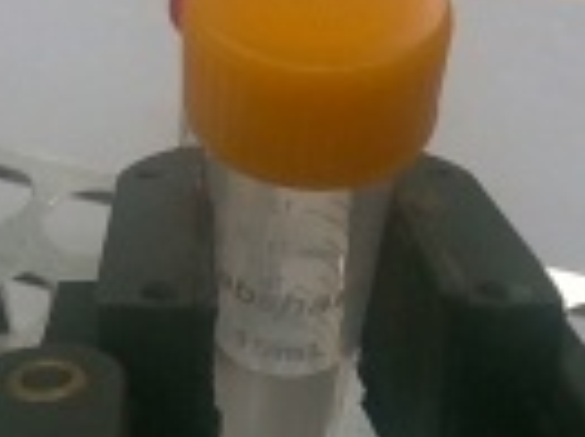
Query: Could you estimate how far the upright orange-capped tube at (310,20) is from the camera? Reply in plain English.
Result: Close to 2.8 inches.
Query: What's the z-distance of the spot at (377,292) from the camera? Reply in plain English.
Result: It's roughly 3.7 inches from the lens.
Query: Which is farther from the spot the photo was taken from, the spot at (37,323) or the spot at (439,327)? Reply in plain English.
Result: The spot at (37,323), by depth.
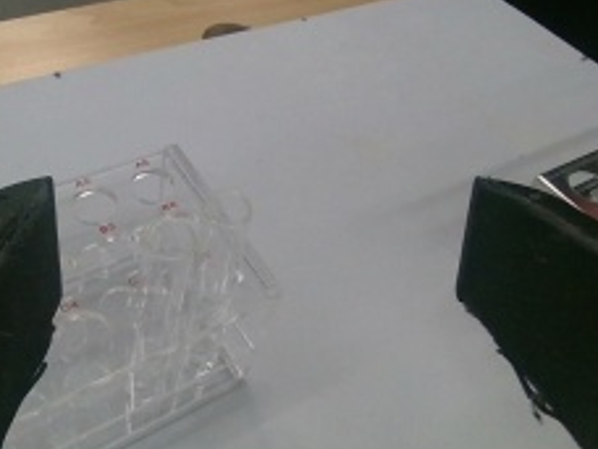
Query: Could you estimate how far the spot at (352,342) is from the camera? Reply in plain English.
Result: Close to 10.9 inches.
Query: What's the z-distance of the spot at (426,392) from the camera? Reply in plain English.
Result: It's roughly 10.6 inches from the lens.
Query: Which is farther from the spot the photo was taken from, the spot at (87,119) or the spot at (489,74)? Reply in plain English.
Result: The spot at (489,74), by depth.
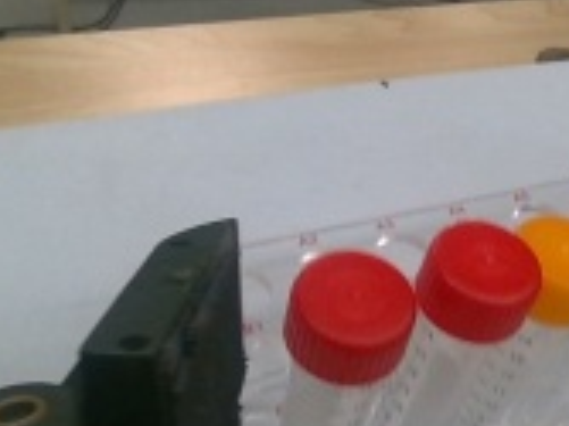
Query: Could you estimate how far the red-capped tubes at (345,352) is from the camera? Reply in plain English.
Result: Close to 4.5 inches.
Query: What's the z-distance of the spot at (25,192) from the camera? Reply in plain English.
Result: It's roughly 12.2 inches from the lens.
